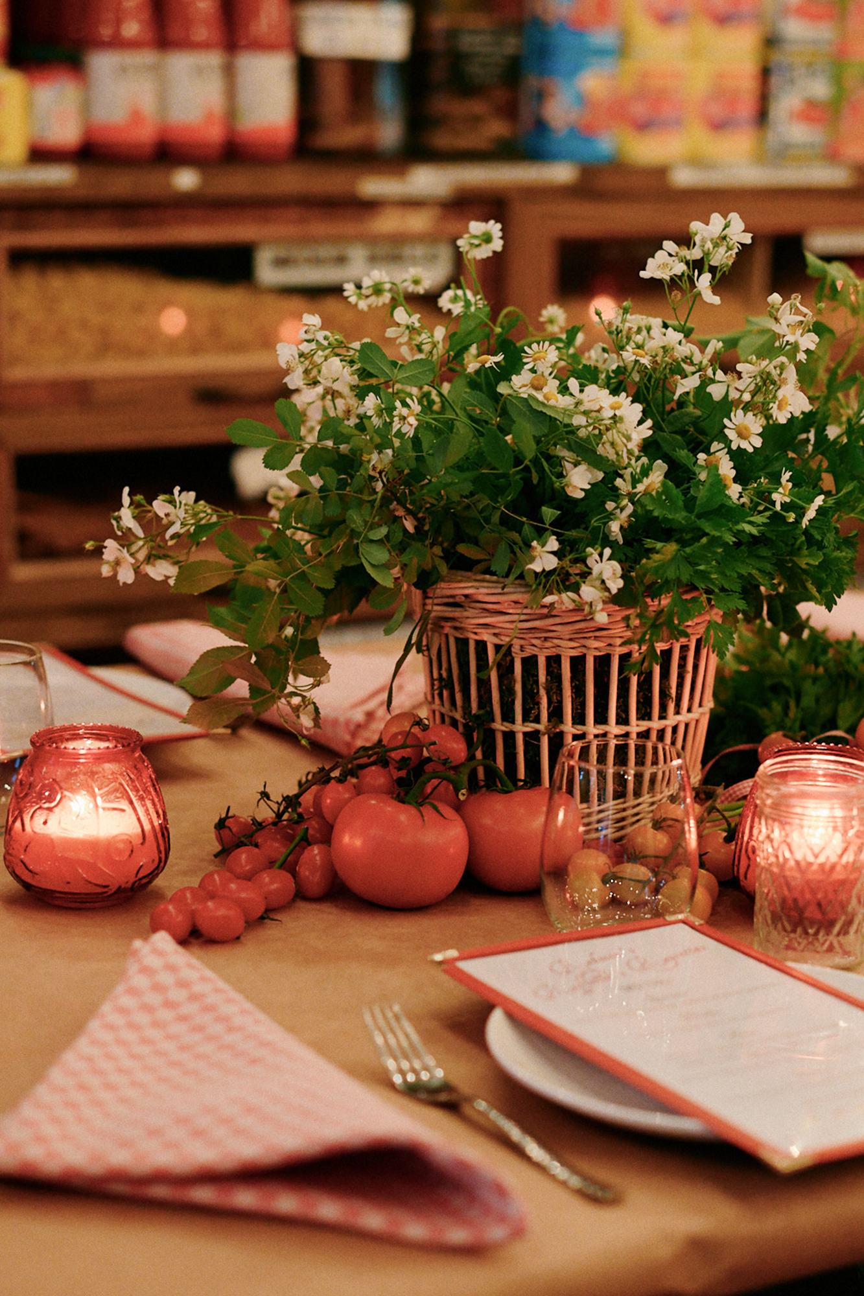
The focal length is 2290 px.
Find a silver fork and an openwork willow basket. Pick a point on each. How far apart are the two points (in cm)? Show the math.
Silver fork: pixel (444, 1094), depth ≈ 106.2 cm
Openwork willow basket: pixel (555, 675), depth ≈ 131.1 cm
Gap across the image ≈ 20.2 cm
Depth gap = 131.1 − 106.2 = 24.9 cm
Straight-line distance = √(gap across the image² + depth gap²) = √(20.2² + 24.9²) = 32.1 cm
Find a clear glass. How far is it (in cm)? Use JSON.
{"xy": [619, 833], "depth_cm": 119.9}
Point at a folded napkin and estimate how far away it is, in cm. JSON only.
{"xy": [334, 698], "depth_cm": 157.9}
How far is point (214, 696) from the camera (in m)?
1.317
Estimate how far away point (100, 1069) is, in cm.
105.0
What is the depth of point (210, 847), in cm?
138.3
